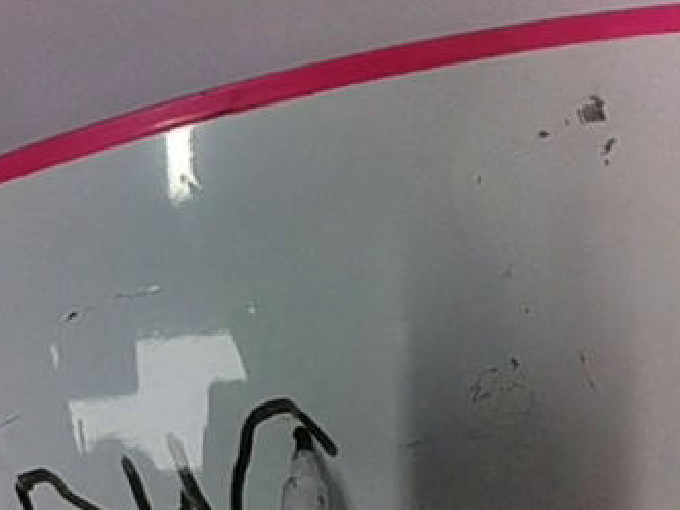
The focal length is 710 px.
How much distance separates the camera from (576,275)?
0.128 metres

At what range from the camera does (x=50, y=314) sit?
13.0 centimetres

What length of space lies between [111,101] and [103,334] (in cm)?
42.0

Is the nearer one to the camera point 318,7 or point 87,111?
point 318,7

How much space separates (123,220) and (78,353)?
0.028m

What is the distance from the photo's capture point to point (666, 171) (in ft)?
0.414

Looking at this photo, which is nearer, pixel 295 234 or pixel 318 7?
pixel 295 234

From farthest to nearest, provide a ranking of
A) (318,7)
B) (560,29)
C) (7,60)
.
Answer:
(7,60), (318,7), (560,29)

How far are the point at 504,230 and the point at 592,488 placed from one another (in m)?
0.055

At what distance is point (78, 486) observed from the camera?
0.132 m

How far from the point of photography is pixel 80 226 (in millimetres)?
129

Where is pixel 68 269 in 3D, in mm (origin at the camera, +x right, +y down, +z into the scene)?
(-52, 2, 129)

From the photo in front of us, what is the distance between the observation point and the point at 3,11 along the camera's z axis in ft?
1.512

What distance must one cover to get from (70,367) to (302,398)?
0.046 metres

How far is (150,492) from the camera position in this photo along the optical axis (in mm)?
132

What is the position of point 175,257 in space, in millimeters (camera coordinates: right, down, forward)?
(-31, 0, 129)

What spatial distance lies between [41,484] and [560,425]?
0.349ft

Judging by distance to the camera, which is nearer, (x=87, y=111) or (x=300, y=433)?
(x=300, y=433)

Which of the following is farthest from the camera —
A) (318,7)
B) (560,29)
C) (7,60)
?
(7,60)

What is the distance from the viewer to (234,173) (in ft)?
0.419

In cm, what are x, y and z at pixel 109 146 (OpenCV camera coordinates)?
(-4.3, -2.1, 12.8)

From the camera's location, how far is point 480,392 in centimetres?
12.9
